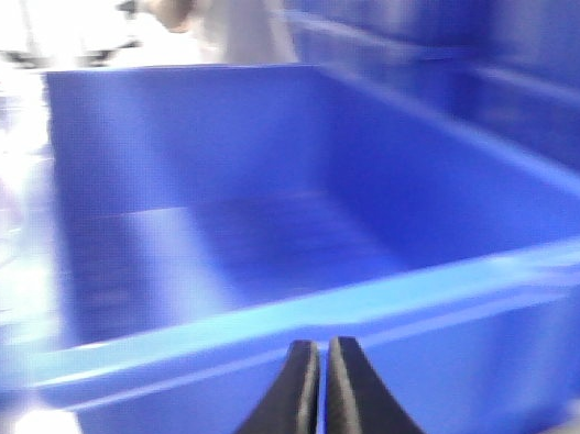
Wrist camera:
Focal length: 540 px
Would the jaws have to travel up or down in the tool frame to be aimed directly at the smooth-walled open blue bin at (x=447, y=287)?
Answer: down
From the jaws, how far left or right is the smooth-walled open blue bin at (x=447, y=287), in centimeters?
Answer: right by 5.7 cm
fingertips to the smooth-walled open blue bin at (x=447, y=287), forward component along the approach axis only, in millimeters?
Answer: 120 mm
